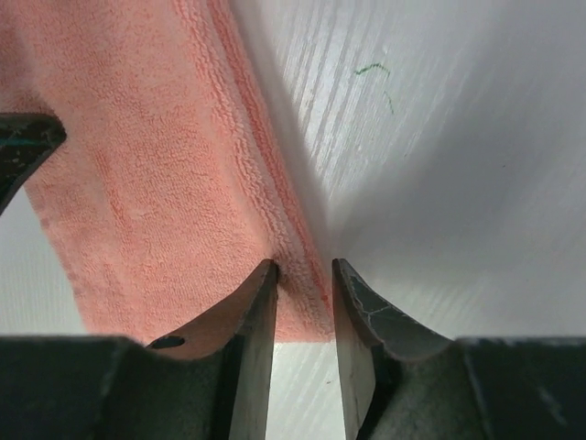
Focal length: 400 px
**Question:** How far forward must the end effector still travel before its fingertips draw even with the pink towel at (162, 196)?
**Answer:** 26 mm.

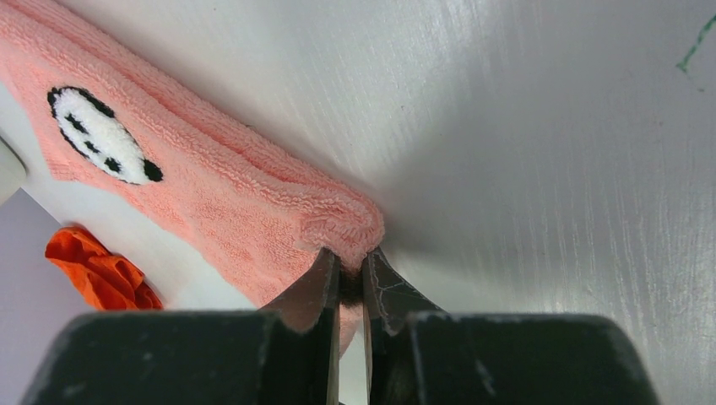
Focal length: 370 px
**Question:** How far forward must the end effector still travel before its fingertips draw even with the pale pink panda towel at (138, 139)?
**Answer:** 40 mm.

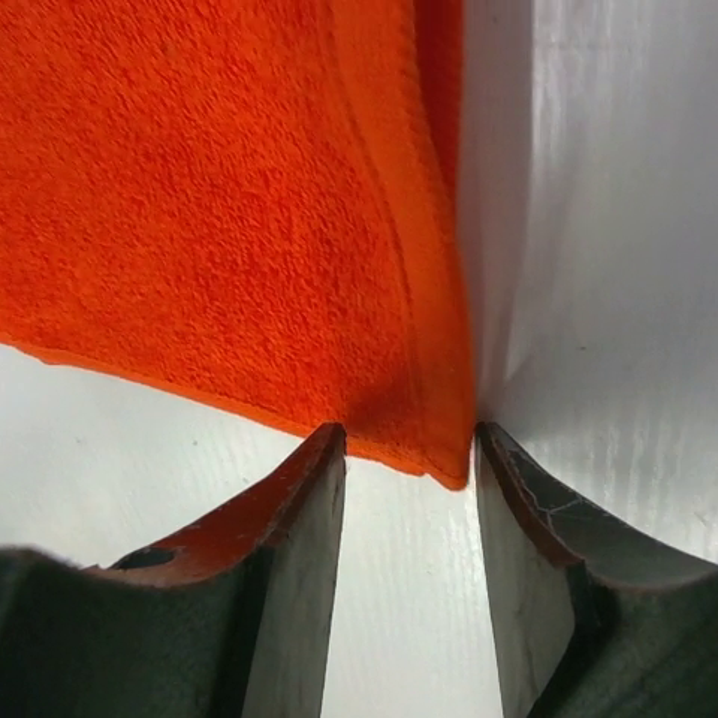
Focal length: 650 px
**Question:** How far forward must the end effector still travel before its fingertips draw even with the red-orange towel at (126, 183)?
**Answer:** 49 mm.

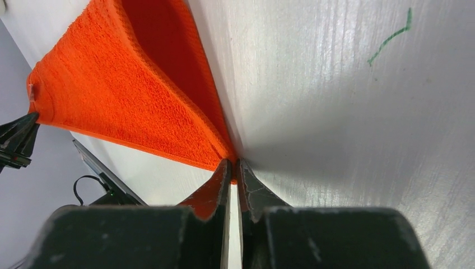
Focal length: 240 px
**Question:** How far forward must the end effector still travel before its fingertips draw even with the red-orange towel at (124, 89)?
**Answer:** 74 mm.

